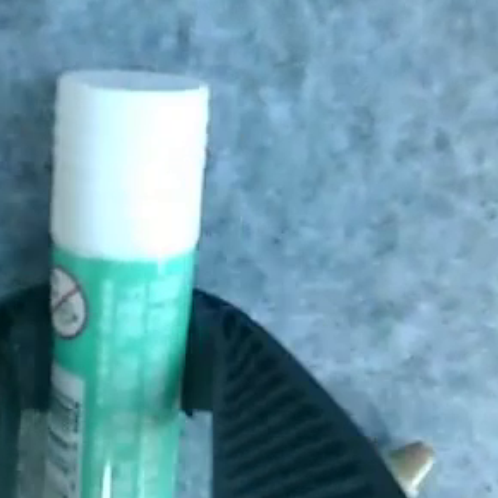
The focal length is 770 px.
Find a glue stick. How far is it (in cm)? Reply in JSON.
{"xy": [127, 196], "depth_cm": 9.6}
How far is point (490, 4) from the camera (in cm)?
10.7
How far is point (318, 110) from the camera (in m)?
0.111
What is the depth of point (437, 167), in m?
0.114
